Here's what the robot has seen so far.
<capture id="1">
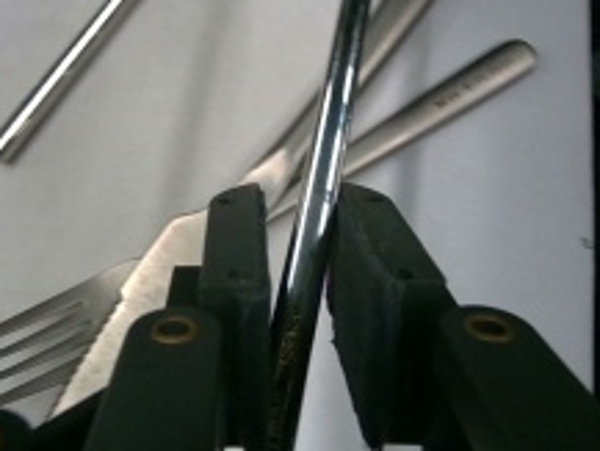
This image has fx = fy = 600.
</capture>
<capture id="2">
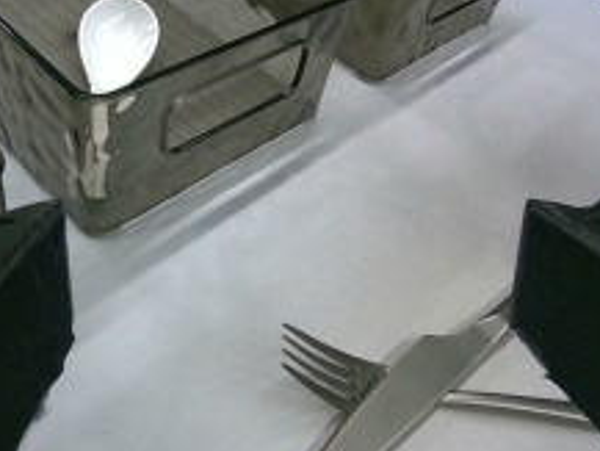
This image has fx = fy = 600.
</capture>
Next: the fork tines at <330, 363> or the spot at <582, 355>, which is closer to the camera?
the spot at <582, 355>
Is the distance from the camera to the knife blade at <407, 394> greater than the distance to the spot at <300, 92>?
nope
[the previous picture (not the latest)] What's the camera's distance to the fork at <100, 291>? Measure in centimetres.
approximately 17.0 cm
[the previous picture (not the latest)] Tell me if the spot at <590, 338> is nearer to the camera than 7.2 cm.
nope
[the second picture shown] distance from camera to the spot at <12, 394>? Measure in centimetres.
approximately 7.5 cm
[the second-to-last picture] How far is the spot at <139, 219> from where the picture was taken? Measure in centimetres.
approximately 17.6 cm
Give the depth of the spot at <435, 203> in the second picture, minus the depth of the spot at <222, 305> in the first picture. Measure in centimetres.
23.0 cm
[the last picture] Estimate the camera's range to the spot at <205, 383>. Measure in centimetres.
approximately 21.8 cm
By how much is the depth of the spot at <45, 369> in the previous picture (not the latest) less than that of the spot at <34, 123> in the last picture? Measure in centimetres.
6.3 cm
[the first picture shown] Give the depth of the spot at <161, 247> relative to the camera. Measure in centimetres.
approximately 16.6 cm
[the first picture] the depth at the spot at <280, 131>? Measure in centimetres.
approximately 18.5 cm
